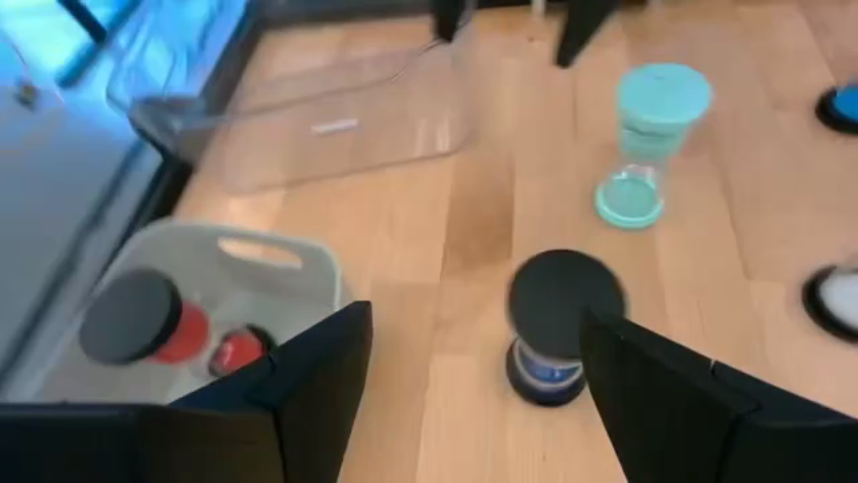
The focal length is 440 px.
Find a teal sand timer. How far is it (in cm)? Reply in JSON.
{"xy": [665, 91], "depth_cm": 22.0}
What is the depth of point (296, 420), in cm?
6.5
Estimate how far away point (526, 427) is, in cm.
24.1
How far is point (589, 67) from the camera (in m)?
0.375
